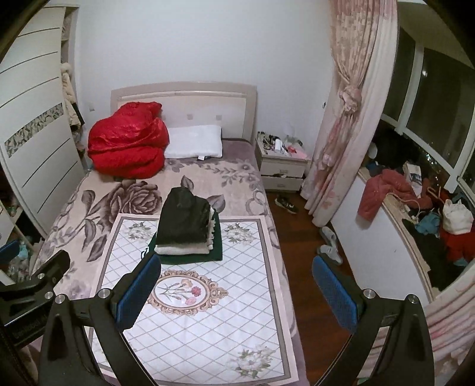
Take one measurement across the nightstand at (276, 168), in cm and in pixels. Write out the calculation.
Real span ~ 44.4 cm
Edge pixels: (268, 190), (282, 154)
Span in the image = sqrt((282 - 268)**2 + (190 - 154)**2) = 39 px
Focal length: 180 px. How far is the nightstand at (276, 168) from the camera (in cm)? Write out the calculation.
Depth = focal length * real span / span in the image = 180 * 44.4 / 39 = 204.9 cm
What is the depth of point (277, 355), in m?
0.61
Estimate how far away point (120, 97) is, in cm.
141.5
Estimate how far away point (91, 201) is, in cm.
125.6
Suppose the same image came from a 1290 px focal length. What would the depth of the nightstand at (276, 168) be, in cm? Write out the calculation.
Depth = focal length * real span / span in the image = 1290 * 44.4 / 39 = 1468.6 cm
